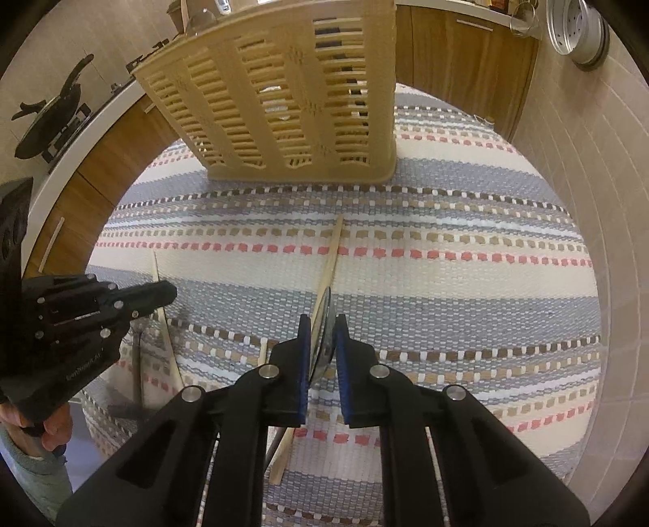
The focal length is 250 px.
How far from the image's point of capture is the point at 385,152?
0.166 m

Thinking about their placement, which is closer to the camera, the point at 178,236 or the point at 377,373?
the point at 377,373

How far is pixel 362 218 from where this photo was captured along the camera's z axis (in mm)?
185

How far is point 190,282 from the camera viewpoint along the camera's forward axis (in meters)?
0.189

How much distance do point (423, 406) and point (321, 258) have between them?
12.6cm

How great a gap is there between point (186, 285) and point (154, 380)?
0.090 m

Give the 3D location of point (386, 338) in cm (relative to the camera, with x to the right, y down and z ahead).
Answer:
(3.9, 4.7, 14.8)

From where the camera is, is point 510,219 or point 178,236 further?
point 178,236

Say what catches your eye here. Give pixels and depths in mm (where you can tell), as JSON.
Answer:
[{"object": "long chopstick", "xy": [334, 251], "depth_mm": 178}, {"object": "metal spoon", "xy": [325, 324]}, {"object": "cream slatted utensil basket", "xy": [292, 101], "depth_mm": 131}]

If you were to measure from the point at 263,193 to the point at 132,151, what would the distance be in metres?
0.558

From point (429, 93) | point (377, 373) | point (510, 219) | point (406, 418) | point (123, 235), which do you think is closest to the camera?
point (406, 418)

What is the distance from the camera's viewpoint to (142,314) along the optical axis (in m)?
0.137

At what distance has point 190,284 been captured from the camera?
189mm

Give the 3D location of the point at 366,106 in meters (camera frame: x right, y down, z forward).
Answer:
(0.026, -0.096, 0.130)

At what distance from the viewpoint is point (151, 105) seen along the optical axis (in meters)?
0.440

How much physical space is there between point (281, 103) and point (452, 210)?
0.147 metres

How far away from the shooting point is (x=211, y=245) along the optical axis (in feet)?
0.657

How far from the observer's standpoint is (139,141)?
46.5 centimetres
